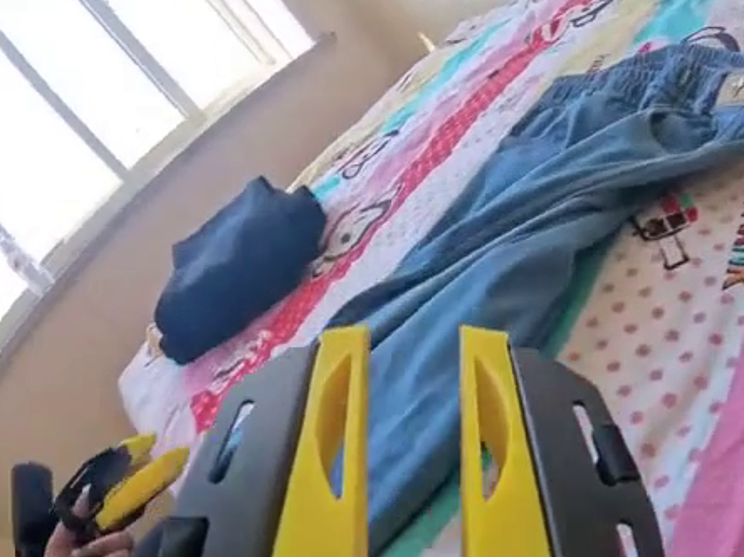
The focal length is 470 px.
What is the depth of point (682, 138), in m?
0.33
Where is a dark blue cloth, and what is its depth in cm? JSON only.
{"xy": [251, 252], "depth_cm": 69.8}
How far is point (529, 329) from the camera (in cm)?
31.0
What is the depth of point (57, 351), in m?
1.30
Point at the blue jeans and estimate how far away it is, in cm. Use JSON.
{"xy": [592, 151], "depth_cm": 36.8}
